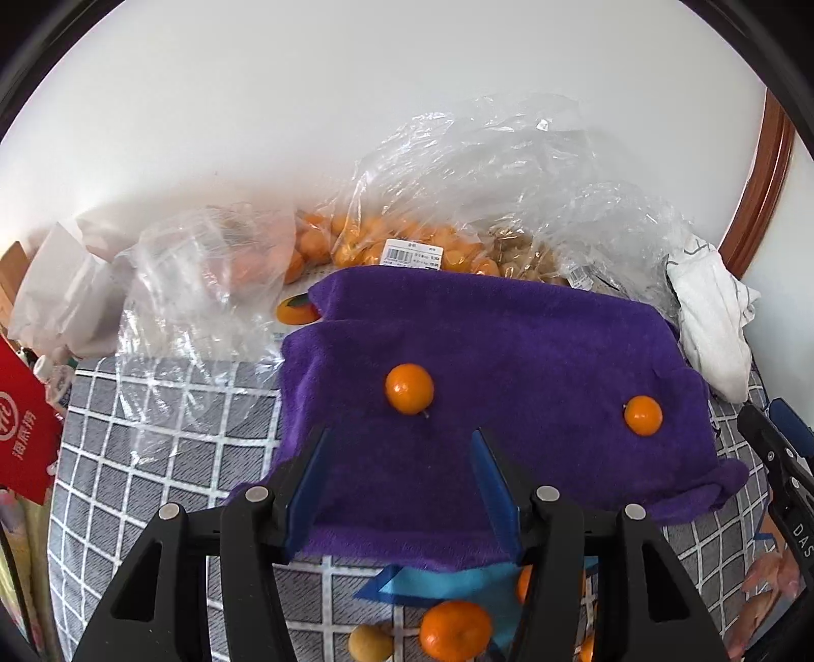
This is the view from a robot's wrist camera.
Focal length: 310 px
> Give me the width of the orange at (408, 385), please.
Approximately 31 millimetres
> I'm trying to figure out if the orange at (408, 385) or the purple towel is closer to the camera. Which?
The orange
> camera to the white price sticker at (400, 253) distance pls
Approximately 287 millimetres
